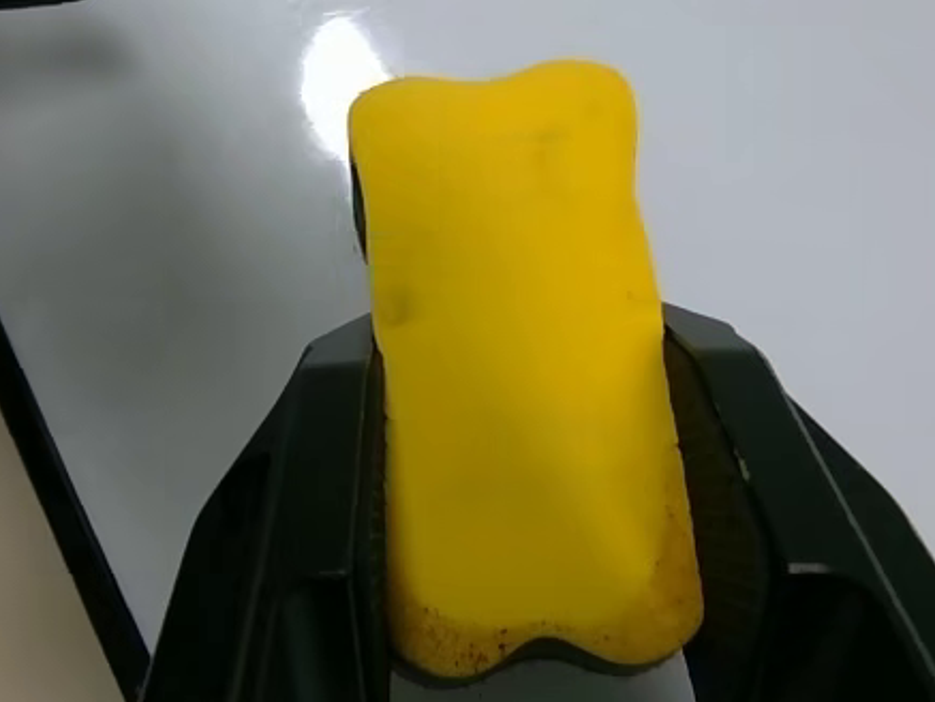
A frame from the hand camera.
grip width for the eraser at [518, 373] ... 2.7 centimetres
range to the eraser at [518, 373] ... 7.9 centimetres
